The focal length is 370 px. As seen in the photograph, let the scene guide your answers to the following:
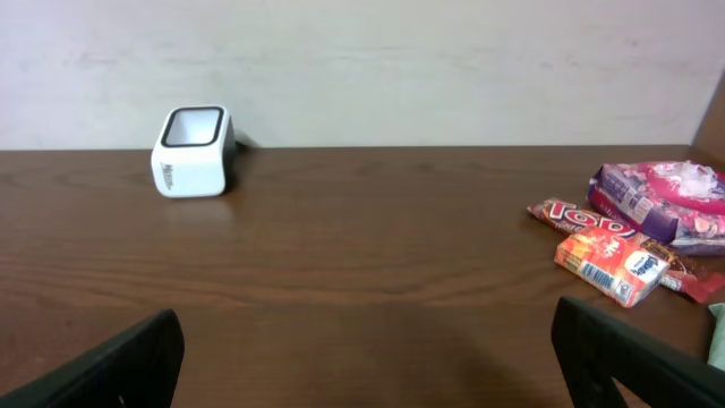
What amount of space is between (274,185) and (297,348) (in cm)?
27.3

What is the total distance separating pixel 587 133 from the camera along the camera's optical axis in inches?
23.81

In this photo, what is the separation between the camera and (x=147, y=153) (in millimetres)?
604

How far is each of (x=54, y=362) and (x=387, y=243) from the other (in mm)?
298

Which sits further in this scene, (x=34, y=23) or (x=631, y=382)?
(x=34, y=23)

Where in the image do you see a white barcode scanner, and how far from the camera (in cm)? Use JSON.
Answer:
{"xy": [194, 150], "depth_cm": 44.2}

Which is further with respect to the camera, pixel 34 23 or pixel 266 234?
pixel 34 23

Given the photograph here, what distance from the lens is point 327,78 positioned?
55.4 centimetres

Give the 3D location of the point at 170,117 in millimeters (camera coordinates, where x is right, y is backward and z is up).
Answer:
(-252, -488, 114)

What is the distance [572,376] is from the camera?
88 mm

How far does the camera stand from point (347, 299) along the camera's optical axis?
0.327m

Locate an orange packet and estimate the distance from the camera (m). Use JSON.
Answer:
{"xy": [611, 263], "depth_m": 0.325}

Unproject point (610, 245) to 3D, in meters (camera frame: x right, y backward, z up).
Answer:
(0.233, -0.339, -0.040)

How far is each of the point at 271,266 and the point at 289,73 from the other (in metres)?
0.316

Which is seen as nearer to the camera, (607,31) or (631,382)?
(631,382)

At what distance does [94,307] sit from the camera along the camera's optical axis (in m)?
0.321

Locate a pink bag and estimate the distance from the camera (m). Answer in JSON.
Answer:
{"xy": [663, 204], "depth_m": 0.360}

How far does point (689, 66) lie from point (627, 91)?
0.088 m

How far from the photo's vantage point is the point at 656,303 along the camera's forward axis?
31.8 centimetres

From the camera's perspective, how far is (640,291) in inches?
12.08

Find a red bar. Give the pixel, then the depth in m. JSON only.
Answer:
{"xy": [583, 215], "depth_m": 0.391}
